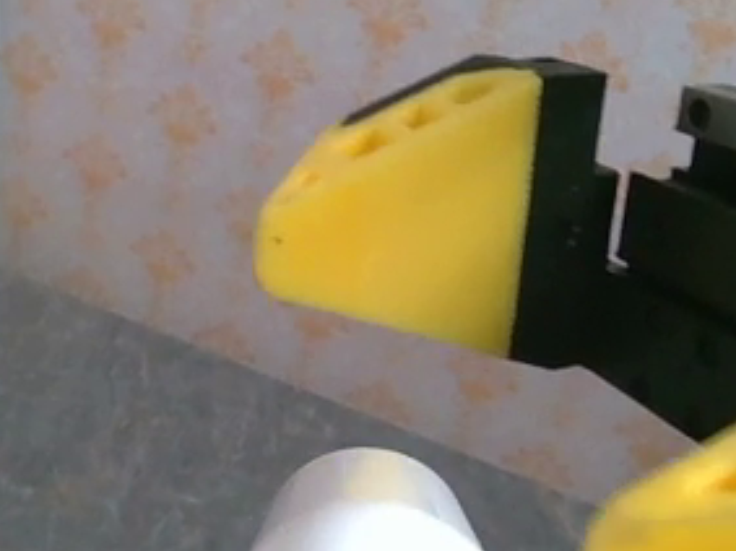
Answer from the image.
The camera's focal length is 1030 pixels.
How far away from the viewer does the spot at column 55, row 521 sit? -> The depth is 60.5 centimeters.
How far is the spot at column 42, row 261 from where the picture was taken? -> Depth: 90.3 centimeters.
Tell me which of the spot at column 516, row 178 and the spot at column 87, row 131 is more distant from the lens. -> Probably the spot at column 87, row 131.
closer to camera: the spot at column 154, row 323 or the spot at column 326, row 232? -> The spot at column 326, row 232, by the look of it.
